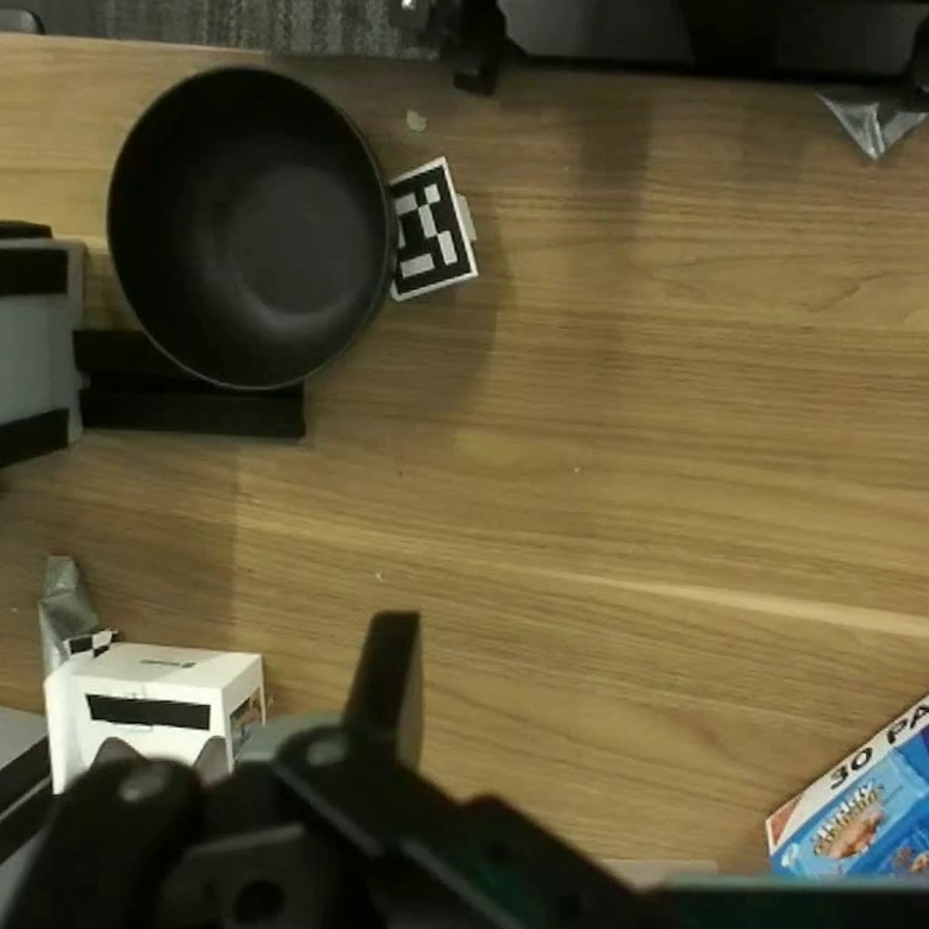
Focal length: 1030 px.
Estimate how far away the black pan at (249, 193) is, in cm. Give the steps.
Real span ≈ 17.0 cm
Edges: (140, 119), (355, 334)
Span in pixels = √((355 − 140)² + (334 − 119)²) = 304 px
Distance = focal length × real span / span in pixels = 1030 × 17.0 / 304 = 57.6 cm
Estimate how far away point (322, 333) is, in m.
0.633
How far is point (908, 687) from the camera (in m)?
0.625
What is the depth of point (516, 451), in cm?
64.1
